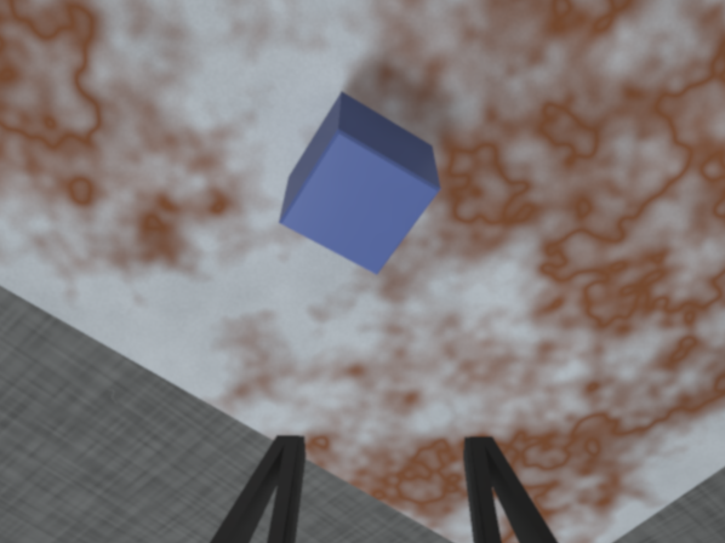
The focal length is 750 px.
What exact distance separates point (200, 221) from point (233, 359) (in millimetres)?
54

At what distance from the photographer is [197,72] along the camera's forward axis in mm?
207

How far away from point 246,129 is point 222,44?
25 millimetres

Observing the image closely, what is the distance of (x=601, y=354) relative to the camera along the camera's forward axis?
0.845ft

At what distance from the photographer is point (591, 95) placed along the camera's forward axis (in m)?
0.210

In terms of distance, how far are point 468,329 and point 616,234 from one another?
0.057 m

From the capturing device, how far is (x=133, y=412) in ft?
0.895

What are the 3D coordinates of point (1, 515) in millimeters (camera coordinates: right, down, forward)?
(-144, 98, 302)

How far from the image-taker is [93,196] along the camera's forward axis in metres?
0.227

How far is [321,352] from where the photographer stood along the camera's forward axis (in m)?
0.257

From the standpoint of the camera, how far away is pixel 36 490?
0.964ft

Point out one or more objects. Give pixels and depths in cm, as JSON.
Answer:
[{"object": "block", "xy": [360, 184], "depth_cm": 19.1}]

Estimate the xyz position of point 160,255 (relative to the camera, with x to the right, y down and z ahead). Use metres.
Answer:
(-0.064, -0.005, 0.238)

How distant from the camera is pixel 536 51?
203 millimetres

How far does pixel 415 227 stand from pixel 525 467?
11.3cm
